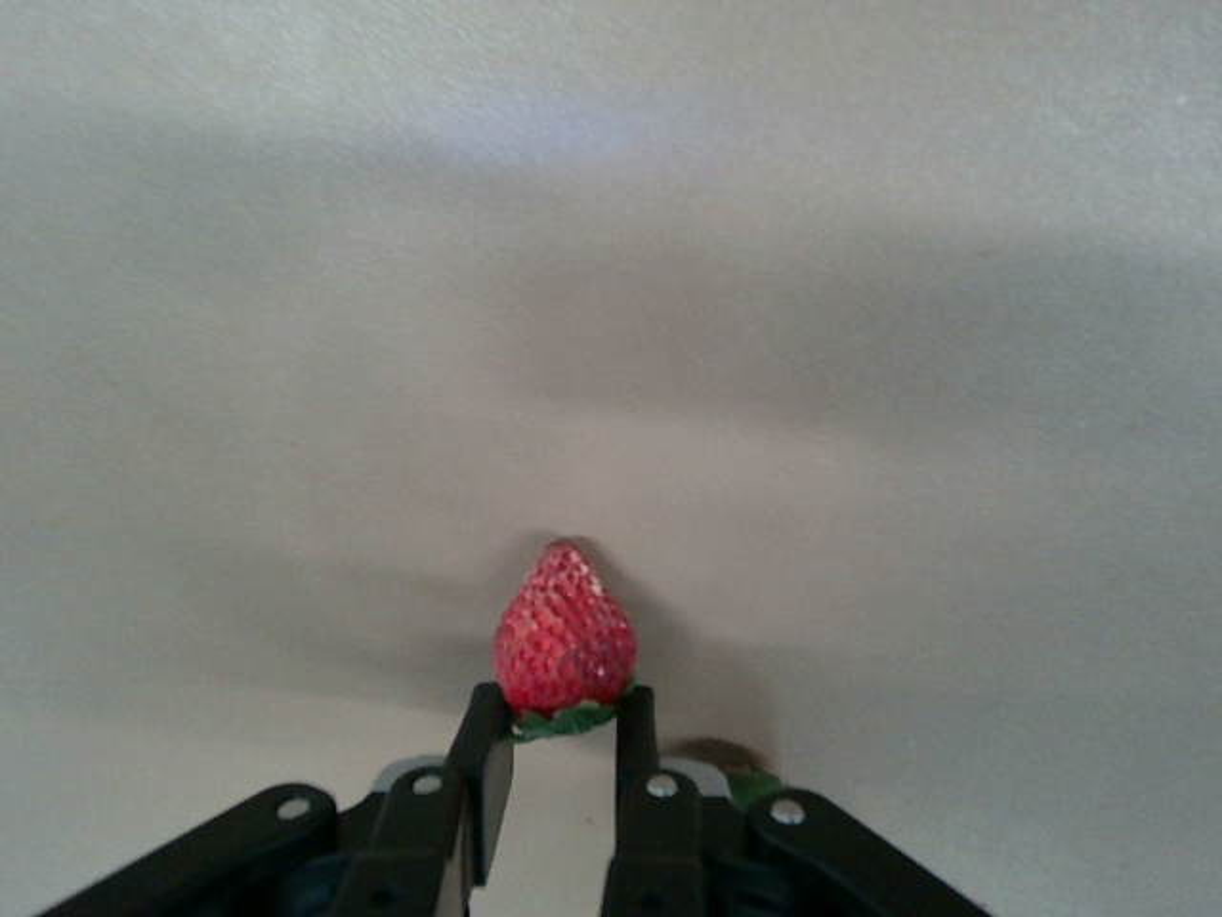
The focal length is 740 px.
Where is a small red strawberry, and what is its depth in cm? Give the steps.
Position in the image: (566, 640)
Edge pixels: (532, 572), (593, 724)
Apparent size = sqrt((593 - 532)^2 + (724 - 572)^2) = 164 px
True size ≈ 3.3 cm
Distance = focal length * true size / apparent size = 740 * 3.3 / 164 = 14.9 cm
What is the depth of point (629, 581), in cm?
16.1
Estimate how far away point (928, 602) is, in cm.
15.7
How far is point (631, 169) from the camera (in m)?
0.13
